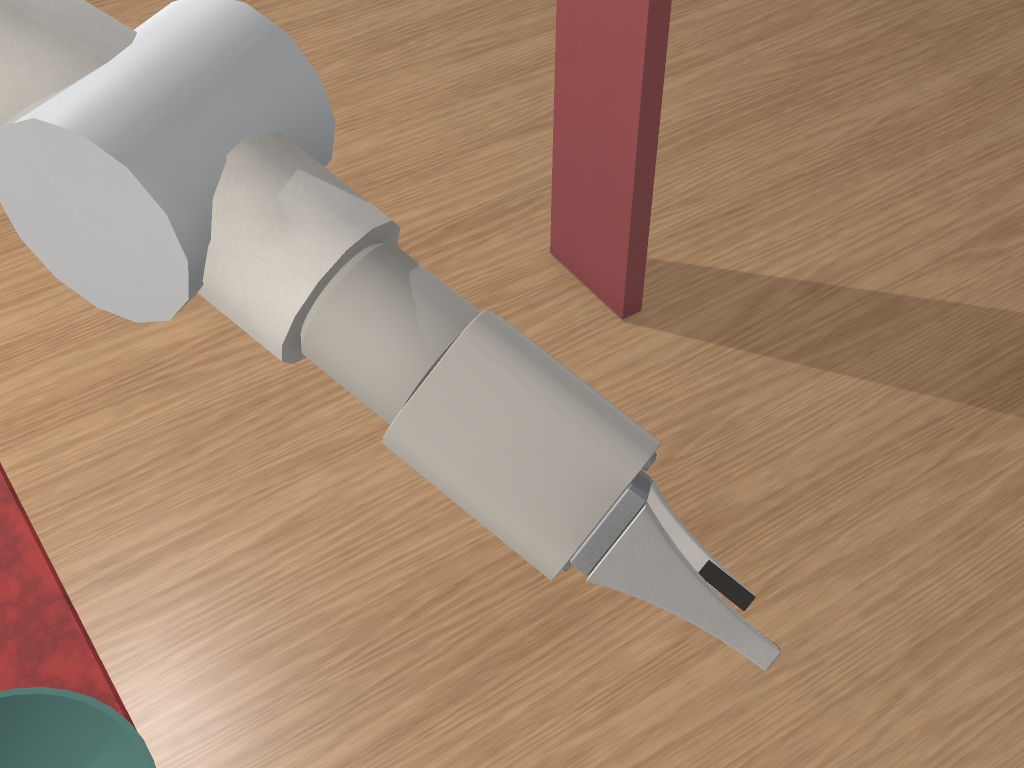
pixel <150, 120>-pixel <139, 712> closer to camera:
pixel <150, 120>
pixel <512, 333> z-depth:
34.8 cm
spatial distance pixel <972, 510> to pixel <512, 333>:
141.8 cm
